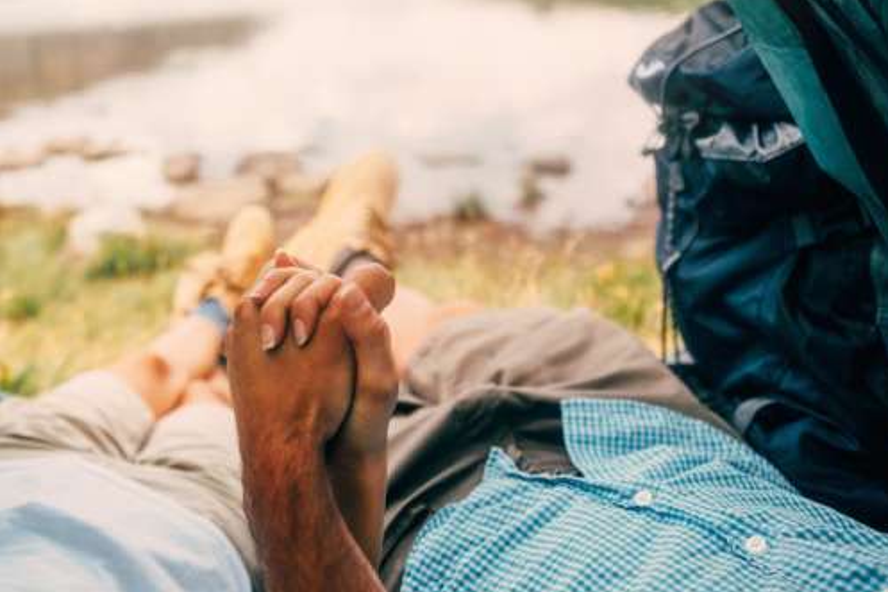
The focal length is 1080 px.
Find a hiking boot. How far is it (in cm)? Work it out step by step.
Pixel: (352, 217)
Edge pixels: (317, 267), (390, 158)
Apparent size = sqrt((390 - 317)^2 + (267 - 158)^2) = 131 px
Actual size: about 25.0 cm
Distance from the camera = focal length * actual size / apparent size = 1080 * 25.0 / 131 = 206.1 cm
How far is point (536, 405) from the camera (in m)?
1.483
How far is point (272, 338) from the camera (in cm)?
123.6
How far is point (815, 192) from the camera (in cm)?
146.8
